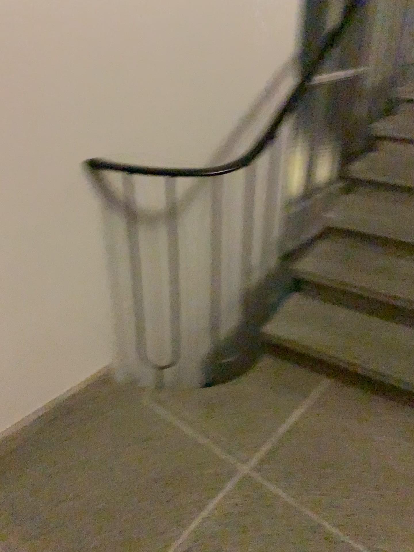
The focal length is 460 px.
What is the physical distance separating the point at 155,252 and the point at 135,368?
554 mm

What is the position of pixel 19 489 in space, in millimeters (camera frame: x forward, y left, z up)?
(1468, 598, -703)

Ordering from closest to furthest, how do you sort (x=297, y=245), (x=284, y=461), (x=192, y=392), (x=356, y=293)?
(x=284, y=461)
(x=192, y=392)
(x=356, y=293)
(x=297, y=245)

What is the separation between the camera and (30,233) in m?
1.44

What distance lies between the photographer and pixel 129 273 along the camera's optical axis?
186cm

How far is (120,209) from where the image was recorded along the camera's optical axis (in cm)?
171

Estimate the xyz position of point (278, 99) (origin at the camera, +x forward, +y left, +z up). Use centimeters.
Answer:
(237, -37, 88)

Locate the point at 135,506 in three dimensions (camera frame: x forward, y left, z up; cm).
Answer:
(142, 22, -73)

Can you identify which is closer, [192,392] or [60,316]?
[60,316]

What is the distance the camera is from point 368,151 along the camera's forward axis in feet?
8.66

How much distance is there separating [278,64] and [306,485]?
6.11 ft

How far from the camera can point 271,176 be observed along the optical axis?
8.28ft

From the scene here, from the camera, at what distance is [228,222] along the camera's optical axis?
2.30 meters

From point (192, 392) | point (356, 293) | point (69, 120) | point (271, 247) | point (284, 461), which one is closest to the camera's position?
point (69, 120)

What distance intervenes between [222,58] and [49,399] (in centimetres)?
151

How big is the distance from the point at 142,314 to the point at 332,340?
82cm

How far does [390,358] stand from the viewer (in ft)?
6.08

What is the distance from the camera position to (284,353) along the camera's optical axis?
2041 millimetres

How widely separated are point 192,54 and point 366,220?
3.98ft

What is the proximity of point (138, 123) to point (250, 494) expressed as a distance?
1.31m

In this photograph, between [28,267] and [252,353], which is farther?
[252,353]

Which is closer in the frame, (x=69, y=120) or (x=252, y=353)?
(x=69, y=120)

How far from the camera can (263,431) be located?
168 cm
